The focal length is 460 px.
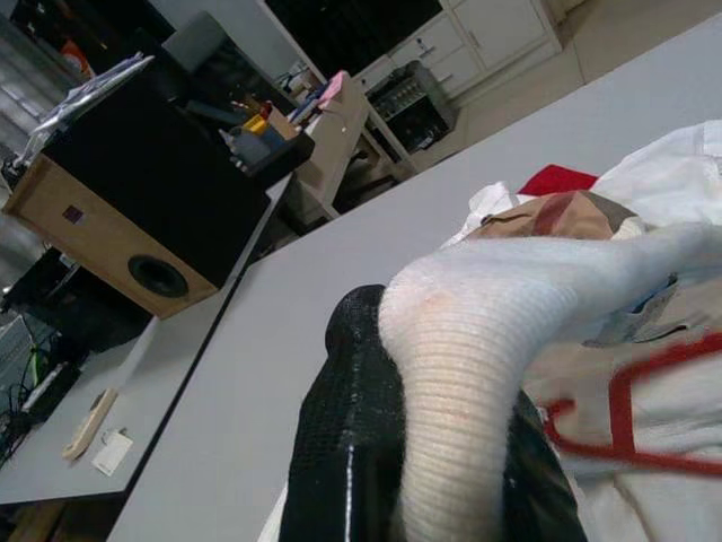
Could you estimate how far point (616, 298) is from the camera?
76 millimetres

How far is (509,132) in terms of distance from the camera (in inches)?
21.09

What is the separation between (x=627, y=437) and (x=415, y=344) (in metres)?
0.159

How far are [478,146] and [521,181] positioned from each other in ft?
0.427

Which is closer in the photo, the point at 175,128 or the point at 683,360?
the point at 683,360

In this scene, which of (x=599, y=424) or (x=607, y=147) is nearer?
(x=599, y=424)

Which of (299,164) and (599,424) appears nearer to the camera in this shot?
(599,424)

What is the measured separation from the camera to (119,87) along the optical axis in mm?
808

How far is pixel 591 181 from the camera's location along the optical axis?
377 millimetres

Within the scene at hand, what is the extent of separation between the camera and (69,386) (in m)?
1.159

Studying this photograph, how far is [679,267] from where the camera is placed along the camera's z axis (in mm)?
102

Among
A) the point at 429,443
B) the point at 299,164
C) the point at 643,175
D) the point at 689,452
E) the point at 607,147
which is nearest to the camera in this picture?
the point at 429,443

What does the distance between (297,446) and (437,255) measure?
0.036 metres

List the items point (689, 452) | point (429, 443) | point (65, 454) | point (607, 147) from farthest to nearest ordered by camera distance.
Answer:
point (65, 454)
point (607, 147)
point (689, 452)
point (429, 443)

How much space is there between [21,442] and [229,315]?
31.63 inches

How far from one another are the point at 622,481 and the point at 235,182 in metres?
0.892

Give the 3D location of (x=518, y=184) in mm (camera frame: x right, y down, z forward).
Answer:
(150, -90, 452)

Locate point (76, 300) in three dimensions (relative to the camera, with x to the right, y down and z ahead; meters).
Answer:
(-0.617, 0.052, 0.966)

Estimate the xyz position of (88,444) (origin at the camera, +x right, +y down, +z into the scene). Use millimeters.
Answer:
(-480, 289, 786)

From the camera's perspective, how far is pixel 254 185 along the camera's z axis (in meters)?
0.986

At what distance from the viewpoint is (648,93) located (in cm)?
41.4

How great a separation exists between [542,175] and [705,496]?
31.5cm

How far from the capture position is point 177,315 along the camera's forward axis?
931mm
